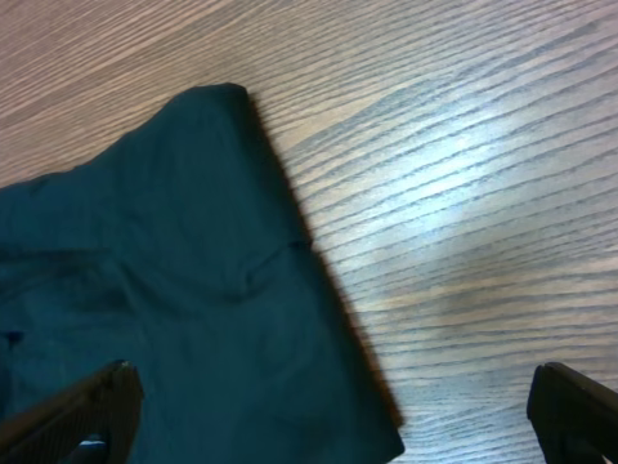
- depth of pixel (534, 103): 22.2 centimeters
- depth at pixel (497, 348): 23.1 centimeters
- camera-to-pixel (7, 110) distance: 35.9 centimeters
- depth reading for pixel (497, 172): 22.9 centimeters
